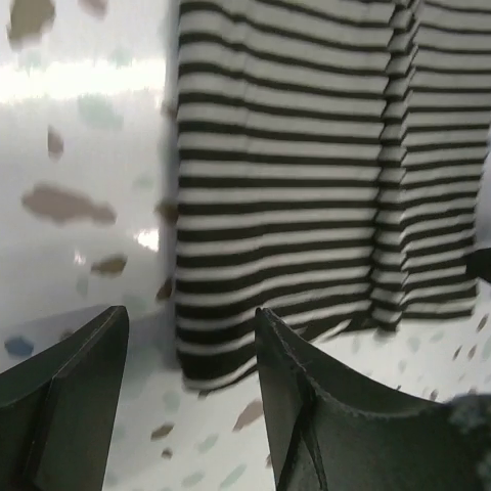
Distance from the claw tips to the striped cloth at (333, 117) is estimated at 11.2 centimetres.
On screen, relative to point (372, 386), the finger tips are higher.
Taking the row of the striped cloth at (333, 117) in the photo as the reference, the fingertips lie below it.
